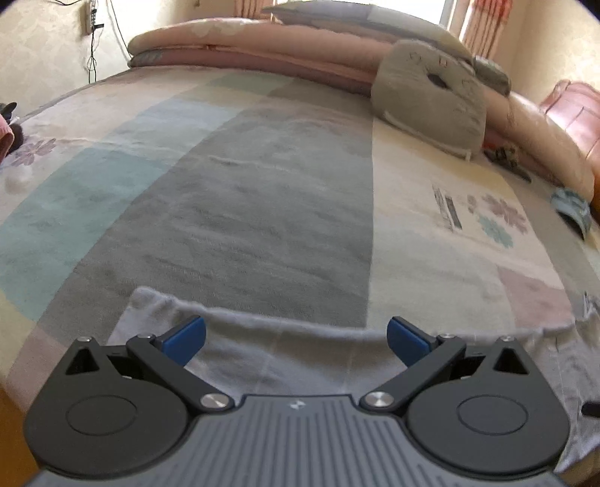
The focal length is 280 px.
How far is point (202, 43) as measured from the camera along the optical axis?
68.5 centimetres

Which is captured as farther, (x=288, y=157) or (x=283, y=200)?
(x=288, y=157)

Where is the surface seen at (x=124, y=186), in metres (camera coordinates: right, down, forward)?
(-0.188, -0.074, 0.258)

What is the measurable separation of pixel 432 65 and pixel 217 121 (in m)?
0.557

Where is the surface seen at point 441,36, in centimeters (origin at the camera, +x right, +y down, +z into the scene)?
(44.5, -66.9, 57.7)

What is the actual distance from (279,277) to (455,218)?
0.261 m

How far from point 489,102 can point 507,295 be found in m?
0.684

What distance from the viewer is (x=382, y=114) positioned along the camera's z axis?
0.546 meters

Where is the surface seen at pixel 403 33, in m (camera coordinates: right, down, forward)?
(0.319, -0.667, 0.603)

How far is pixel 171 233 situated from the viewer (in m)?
0.224

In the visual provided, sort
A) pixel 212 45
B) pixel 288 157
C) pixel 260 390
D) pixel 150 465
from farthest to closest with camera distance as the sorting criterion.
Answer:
1. pixel 212 45
2. pixel 288 157
3. pixel 260 390
4. pixel 150 465

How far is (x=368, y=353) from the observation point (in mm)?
176

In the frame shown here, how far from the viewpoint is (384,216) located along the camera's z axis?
291mm

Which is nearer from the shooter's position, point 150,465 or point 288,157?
point 150,465

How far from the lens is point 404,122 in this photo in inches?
20.63

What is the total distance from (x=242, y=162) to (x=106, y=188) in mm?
165

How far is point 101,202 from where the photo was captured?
0.775 feet

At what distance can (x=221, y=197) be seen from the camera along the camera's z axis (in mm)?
267

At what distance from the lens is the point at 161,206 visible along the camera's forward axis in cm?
24.5

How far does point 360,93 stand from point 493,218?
0.554 m

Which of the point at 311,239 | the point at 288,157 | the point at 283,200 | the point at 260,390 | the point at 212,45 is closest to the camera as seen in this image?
the point at 260,390

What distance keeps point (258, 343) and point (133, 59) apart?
46.37 inches

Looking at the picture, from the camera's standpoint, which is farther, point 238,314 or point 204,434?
point 238,314
